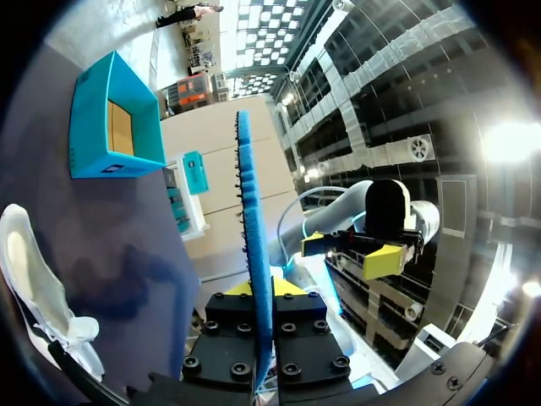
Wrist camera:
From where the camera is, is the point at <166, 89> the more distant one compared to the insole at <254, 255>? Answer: yes
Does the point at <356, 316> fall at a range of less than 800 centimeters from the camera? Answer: yes
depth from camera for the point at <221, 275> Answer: Roughly 207.8 centimeters from the viewpoint.
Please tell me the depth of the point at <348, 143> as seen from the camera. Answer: I'd estimate 493.6 centimeters.
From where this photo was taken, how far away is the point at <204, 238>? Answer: 209.1 centimeters.
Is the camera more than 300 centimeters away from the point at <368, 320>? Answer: yes
